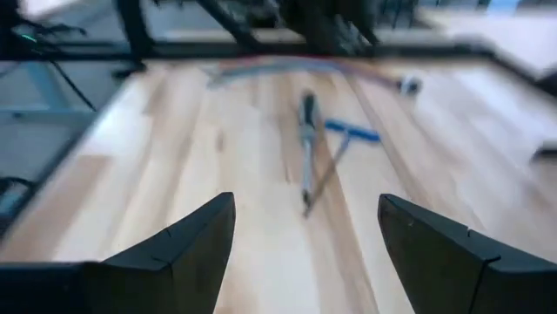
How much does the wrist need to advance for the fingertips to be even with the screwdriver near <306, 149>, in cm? About 24.5 cm
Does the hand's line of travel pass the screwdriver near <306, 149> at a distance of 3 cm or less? No
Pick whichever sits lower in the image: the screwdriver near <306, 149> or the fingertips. The fingertips
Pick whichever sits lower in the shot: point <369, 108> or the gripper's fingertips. The gripper's fingertips
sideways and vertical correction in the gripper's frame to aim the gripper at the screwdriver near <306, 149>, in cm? Right: 2.0 cm, down: 6.0 cm
